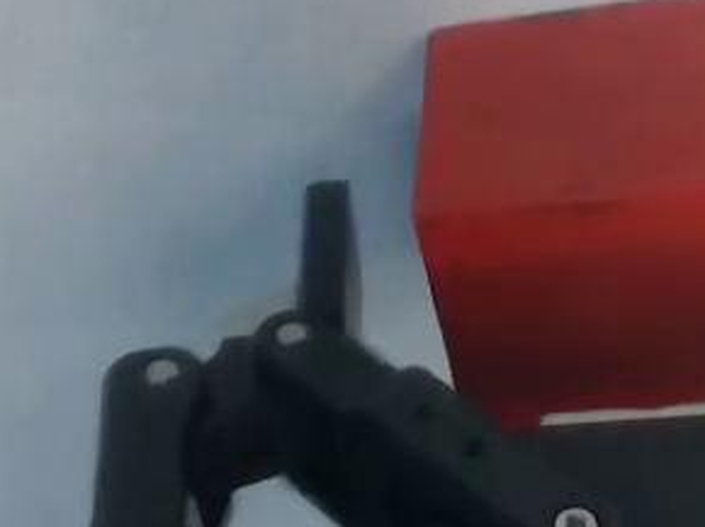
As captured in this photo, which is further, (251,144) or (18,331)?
(18,331)

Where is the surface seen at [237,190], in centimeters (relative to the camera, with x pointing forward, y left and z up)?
(27.5, 2.1, 1.3)

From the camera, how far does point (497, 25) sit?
0.243m

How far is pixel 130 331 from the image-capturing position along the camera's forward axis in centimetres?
30.1

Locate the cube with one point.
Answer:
(587, 195)

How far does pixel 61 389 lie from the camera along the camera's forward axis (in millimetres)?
315

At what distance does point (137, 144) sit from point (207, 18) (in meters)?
0.030

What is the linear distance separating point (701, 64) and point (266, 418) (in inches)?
3.33

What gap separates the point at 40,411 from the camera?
12.59 inches

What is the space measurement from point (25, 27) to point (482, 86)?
8.0cm

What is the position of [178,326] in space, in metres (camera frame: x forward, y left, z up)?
(0.299, 0.035, -0.013)

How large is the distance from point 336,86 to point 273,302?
5.3cm

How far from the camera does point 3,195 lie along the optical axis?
28.1 cm

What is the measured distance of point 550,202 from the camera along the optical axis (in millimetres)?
198

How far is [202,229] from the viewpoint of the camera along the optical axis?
0.282m

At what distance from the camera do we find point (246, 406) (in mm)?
178
